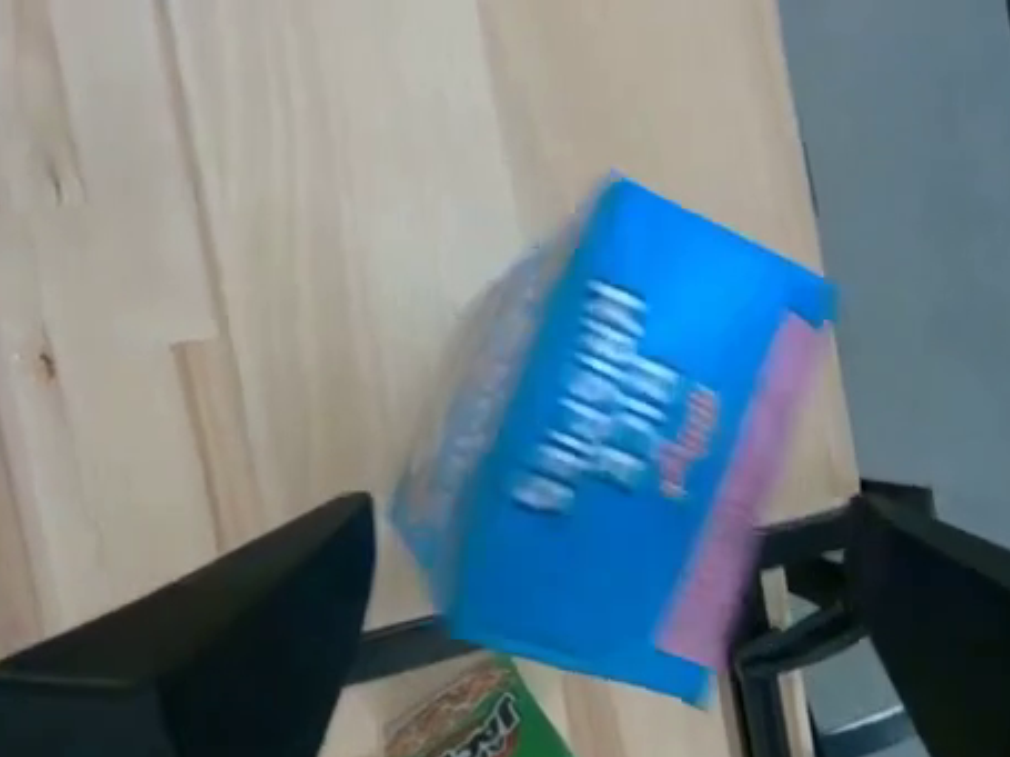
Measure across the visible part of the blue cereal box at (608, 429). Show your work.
Real size ≈ 6.8 cm
Opposite edges: (533, 659), (683, 206)
Size in pixels = √((683 - 533)² + (659 - 206)²) = 477 px
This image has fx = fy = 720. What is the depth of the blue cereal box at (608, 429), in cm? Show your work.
Depth = focal length × real size / size in pixels = 720 × 6.8 / 477 = 10.3 cm
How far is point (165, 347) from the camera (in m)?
0.333
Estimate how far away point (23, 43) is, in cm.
32.0
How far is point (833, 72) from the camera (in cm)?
133.0
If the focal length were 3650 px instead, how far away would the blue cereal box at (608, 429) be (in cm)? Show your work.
Depth = focal length × real size / size in pixels = 3650 × 6.8 / 477 = 52.0 cm
